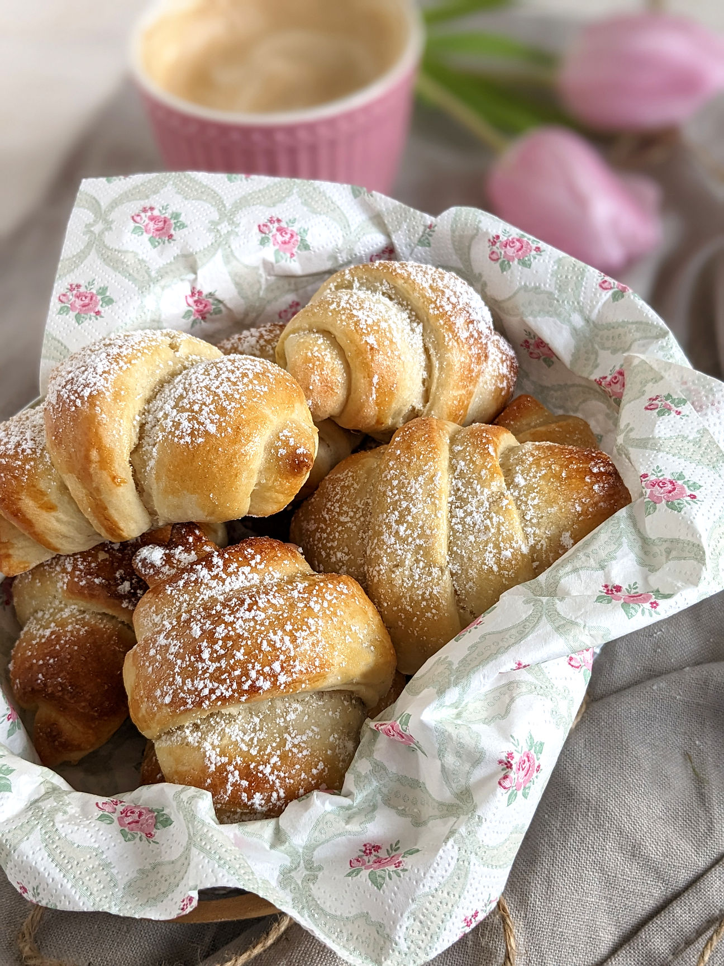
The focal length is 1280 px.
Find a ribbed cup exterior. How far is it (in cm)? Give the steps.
Location: (293, 143)
Endpoints: (159, 143), (404, 139)
Span in the image = sqrt((404 - 159)^2 + (143 - 139)^2) = 245 px
Real span: about 7.9 cm
Depth = focal length * real span / span in the image = 1280 * 7.9 / 245 = 41.3 cm
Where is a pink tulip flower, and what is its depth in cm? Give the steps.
Location: (575, 199)
Endpoints: (497, 159), (657, 241)
Span in the image = sqrt((657 - 497)^2 + (241 - 159)^2) = 180 px
Real span: about 6.2 cm
Depth = focal length * real span / span in the image = 1280 * 6.2 / 180 = 44.1 cm
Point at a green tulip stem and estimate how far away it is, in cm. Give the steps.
Location: (461, 112)
Endpoints: (417, 77), (505, 148)
Span in the image = sqrt((505 - 417)^2 + (148 - 77)^2) = 113 px
Real span: about 4.3 cm
Depth = focal length * real span / span in the image = 1280 * 4.3 / 113 = 48.7 cm
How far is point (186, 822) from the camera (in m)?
0.269
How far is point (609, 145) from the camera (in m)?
0.492
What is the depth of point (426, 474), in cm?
28.9
